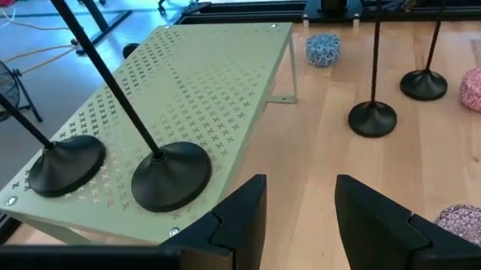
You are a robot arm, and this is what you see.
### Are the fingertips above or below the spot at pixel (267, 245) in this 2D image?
Above.

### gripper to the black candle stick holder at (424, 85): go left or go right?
Right.

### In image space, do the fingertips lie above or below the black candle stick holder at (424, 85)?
Below.

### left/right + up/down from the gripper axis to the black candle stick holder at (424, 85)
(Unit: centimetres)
Right by 22.7 cm, then down by 3.3 cm.

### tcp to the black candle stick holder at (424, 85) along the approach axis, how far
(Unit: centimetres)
Roughly 37.5 cm.

